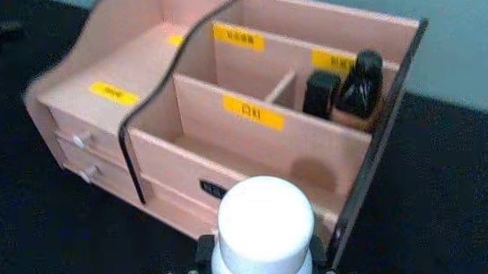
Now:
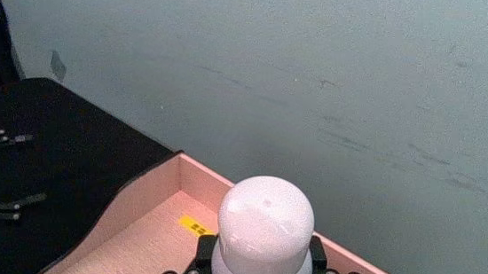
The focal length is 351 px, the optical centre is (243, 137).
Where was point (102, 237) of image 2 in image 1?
[90, 55]
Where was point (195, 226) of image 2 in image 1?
hidden
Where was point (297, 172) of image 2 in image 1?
out of view
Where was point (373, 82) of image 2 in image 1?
out of view
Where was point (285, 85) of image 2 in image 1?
out of view
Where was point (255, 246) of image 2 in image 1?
moved
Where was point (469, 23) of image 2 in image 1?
out of view
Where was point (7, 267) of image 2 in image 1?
[2, 126]
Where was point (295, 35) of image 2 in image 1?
out of view
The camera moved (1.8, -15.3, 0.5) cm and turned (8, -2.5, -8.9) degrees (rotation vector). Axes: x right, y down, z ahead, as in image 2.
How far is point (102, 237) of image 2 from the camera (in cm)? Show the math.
In image 1: (90, 55)
Lens distortion: small
With the camera's turn undone = (90, 55) rotated by (-8, 2.5, 8.9) degrees = (122, 86)
Disparity in y = 86 - 237 = -151 px
Pixels from centre = 86 - 137 = -51 px
Depth = (focal length * move down - pixels from centre * move ahead) / disparity = (351 * (-15.3) - (-51) * 0.5) / (-151) = (-5370.3 - (-25.5)) / (-151) = -5344.8 / (-151) = 35.4 cm
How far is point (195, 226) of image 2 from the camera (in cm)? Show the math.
In image 1: hidden, so can't triangulate
Estimated depth: about 37.9 cm
